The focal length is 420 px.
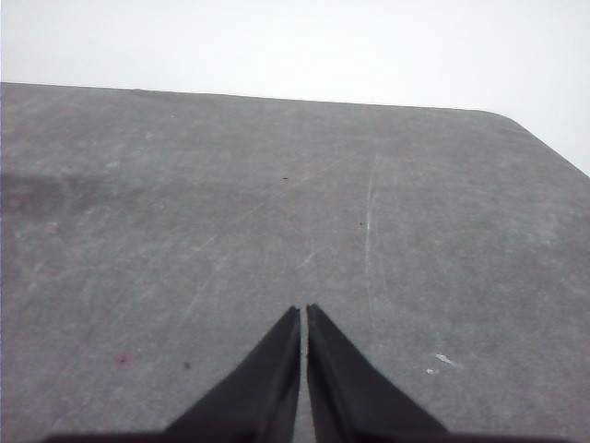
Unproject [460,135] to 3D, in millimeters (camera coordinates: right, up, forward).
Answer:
(230, 124, 612)

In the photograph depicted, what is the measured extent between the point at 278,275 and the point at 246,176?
0.167 meters

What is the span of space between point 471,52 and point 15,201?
64.4cm

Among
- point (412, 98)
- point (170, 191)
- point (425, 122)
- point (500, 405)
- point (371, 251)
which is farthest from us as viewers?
point (412, 98)

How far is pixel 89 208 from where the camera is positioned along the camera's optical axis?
37.7 centimetres

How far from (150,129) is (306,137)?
0.203 m

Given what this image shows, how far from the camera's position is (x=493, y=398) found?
24.1cm

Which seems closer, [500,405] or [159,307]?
[500,405]

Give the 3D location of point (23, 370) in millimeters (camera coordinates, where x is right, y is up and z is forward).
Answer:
(-156, -84, 233)

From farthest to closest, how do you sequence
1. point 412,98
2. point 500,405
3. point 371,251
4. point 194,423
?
point 412,98 > point 371,251 > point 500,405 > point 194,423

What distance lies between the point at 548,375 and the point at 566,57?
59.8 cm

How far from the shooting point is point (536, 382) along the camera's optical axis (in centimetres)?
25.3

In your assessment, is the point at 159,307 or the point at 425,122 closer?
the point at 159,307

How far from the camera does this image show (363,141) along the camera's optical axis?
566 mm

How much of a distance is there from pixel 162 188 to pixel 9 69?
1.505 feet

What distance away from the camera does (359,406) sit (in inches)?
2.92

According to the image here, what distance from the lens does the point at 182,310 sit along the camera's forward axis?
281mm

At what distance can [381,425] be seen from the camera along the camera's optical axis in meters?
0.069

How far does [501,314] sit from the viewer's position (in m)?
0.300

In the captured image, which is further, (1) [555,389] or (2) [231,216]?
(2) [231,216]

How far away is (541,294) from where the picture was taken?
0.322 m

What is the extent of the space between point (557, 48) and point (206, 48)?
54.8 centimetres

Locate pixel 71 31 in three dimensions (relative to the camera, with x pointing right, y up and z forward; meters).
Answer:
(-0.352, 0.287, 0.636)
